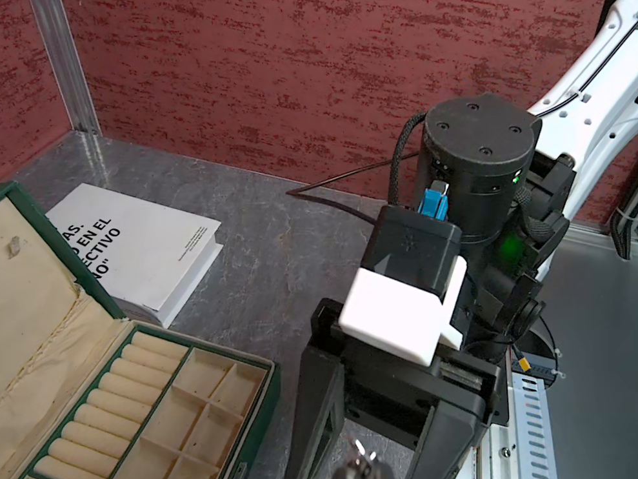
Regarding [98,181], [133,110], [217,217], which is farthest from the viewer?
[133,110]

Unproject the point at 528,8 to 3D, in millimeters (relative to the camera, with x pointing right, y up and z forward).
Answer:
(292, 302, 579)

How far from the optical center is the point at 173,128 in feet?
2.88

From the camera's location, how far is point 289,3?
67.0 centimetres

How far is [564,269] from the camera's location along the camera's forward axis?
26.03 inches

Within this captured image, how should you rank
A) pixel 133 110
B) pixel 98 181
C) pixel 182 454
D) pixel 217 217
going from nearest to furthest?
pixel 182 454, pixel 217 217, pixel 98 181, pixel 133 110

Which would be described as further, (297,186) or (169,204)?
(297,186)

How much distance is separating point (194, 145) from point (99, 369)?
52.7 centimetres

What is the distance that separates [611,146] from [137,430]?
18.97 inches

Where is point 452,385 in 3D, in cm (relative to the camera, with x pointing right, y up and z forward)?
(6.6, -6.6, 20.6)

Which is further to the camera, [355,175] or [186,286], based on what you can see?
[355,175]

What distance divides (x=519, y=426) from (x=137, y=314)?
465mm

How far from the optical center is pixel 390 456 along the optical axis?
455mm

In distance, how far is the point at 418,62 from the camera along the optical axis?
666 mm

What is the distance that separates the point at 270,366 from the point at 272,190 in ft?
1.22

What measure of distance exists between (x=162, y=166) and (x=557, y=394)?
704 millimetres

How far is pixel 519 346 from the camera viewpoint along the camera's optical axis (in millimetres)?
553

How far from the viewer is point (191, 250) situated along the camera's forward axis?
0.60m

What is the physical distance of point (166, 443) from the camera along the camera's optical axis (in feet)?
1.38

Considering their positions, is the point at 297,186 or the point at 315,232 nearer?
the point at 315,232

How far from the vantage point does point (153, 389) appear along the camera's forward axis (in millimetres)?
445

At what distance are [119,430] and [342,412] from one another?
11.07 inches

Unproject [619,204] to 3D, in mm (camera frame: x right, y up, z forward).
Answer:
(520, 57, 702)
